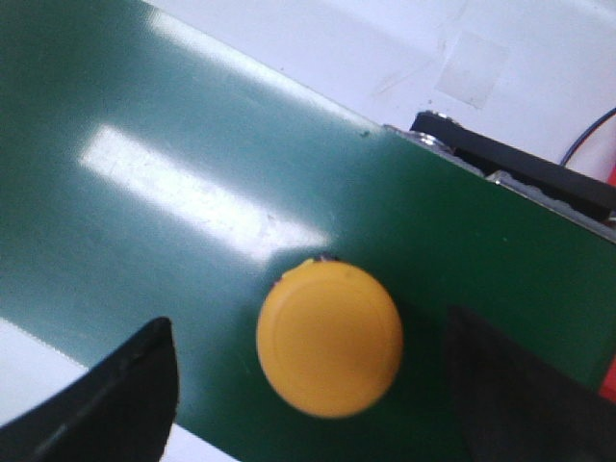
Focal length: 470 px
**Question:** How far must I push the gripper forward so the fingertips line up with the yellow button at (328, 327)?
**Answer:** 2.7 centimeters.

